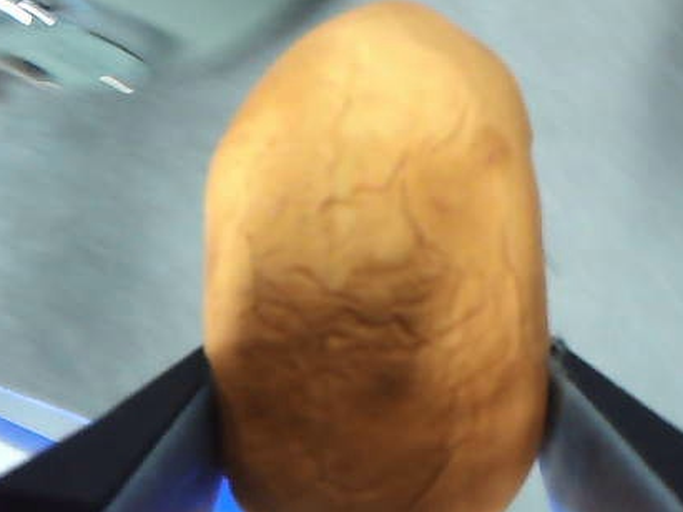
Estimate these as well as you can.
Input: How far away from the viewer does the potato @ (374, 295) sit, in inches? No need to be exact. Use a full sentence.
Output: The potato @ (374, 295) appears at a camera distance of 4 inches.
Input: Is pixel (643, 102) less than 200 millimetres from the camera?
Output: no
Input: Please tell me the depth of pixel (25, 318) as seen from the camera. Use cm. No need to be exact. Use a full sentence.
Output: The camera is separated from pixel (25, 318) by 39 centimetres.
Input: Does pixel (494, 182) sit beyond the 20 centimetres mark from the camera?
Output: no
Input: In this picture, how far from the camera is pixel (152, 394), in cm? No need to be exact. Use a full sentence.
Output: Relative to the camera, pixel (152, 394) sits at a depth of 11 centimetres.
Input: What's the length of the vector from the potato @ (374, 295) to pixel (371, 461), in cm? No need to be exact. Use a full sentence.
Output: The distance from the potato @ (374, 295) to pixel (371, 461) is 2 centimetres.
